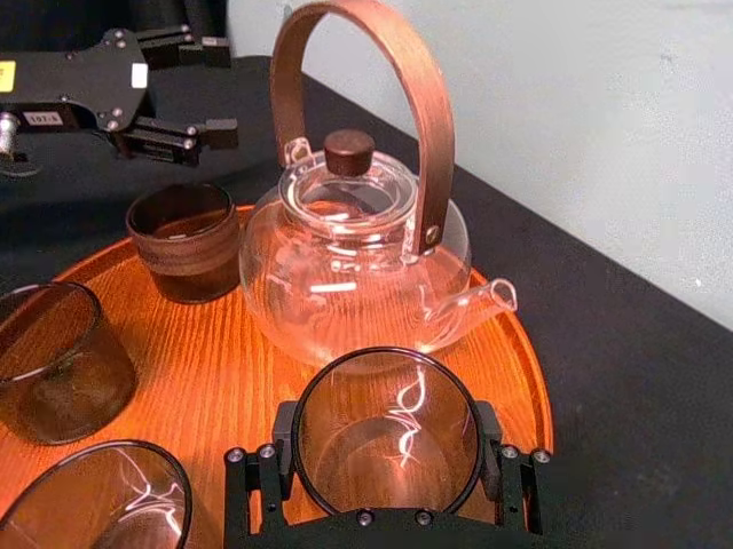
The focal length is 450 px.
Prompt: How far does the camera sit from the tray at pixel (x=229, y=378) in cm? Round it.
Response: 27 cm

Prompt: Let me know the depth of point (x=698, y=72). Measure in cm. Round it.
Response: 26 cm

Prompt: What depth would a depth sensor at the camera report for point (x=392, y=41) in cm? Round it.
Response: 18 cm

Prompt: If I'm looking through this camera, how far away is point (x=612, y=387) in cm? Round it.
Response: 27 cm

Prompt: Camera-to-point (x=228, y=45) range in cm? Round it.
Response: 32 cm

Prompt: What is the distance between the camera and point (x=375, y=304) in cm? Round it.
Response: 23 cm

